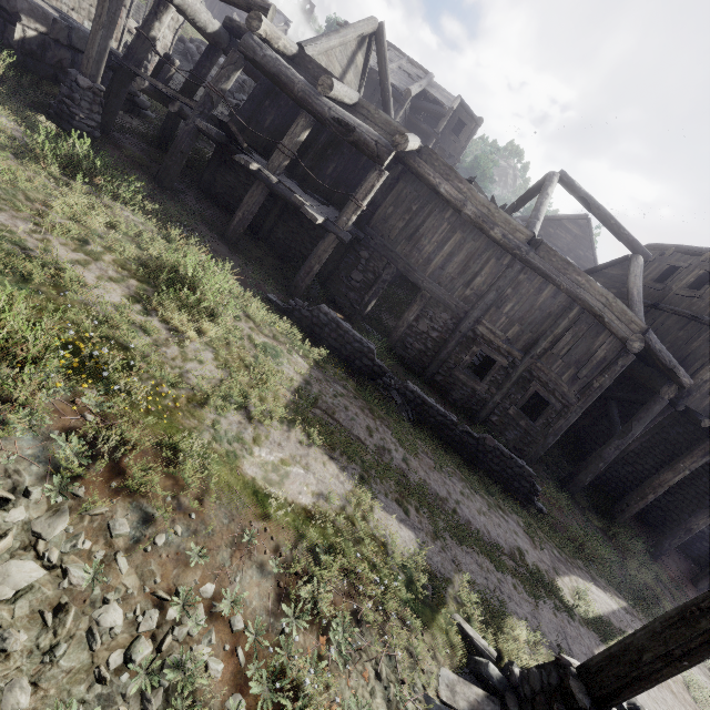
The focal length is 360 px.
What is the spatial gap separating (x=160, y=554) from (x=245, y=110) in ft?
40.1

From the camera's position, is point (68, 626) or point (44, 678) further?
point (68, 626)

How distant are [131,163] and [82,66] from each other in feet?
6.85

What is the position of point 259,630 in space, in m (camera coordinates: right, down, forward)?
(-0.89, 2.56, 3.30)

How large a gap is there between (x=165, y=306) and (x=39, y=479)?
3281 millimetres

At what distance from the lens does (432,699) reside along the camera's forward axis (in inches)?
153

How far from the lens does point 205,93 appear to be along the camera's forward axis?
902cm

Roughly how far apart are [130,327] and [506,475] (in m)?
9.62

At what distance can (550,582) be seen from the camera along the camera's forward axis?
729 cm

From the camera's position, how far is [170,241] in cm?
759

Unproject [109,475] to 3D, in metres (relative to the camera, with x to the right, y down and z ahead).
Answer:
(-2.42, 1.19, 3.50)

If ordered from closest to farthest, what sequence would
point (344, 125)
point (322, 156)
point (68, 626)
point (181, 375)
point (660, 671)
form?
point (68, 626) → point (660, 671) → point (181, 375) → point (344, 125) → point (322, 156)

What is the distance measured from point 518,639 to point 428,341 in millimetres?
8400

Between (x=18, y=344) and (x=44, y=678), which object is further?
(x=18, y=344)

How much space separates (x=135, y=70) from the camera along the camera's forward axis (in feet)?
29.9

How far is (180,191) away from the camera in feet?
34.3

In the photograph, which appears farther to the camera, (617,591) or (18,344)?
(617,591)

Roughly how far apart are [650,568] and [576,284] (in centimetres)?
1051

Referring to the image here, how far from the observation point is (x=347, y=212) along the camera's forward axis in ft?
30.7

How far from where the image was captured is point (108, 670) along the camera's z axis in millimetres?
2535

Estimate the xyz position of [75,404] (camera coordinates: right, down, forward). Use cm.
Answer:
(-298, 53, 380)

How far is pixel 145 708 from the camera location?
8.25 ft

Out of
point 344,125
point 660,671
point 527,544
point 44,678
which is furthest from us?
point 344,125
